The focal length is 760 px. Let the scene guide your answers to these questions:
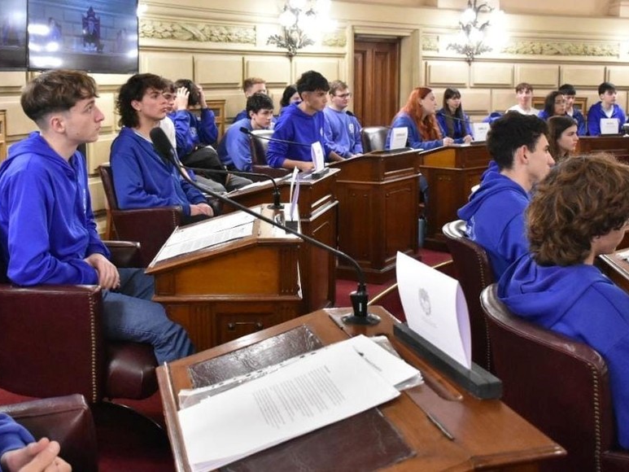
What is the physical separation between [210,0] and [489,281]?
5506mm

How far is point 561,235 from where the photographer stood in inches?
65.8

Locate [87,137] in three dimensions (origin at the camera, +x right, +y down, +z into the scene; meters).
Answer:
(-0.80, -0.35, 2.64)

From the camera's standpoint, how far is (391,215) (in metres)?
4.95

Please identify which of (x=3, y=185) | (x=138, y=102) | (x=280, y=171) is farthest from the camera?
(x=280, y=171)

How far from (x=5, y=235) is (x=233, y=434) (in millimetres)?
1549

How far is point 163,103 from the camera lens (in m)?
3.82

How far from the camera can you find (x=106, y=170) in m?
3.89

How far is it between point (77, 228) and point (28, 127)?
2655mm

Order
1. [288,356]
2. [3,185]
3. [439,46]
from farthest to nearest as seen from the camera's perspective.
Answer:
[439,46] > [3,185] > [288,356]

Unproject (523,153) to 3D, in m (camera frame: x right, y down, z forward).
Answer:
(0.77, -0.30, 2.79)

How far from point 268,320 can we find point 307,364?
1.13 metres

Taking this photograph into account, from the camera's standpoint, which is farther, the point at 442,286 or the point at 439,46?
the point at 439,46

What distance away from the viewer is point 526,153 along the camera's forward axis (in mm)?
2789

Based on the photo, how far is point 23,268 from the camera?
2253 millimetres

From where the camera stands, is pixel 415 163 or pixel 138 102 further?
pixel 415 163

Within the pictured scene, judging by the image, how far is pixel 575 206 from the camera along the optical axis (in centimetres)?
167

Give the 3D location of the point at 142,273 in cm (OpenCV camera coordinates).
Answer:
(-66, 14, 289)

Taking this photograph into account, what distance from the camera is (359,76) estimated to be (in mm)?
9422

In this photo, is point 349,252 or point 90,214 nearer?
point 90,214

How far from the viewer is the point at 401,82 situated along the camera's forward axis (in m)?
9.76

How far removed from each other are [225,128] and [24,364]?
5303 mm

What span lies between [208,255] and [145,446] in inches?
31.6
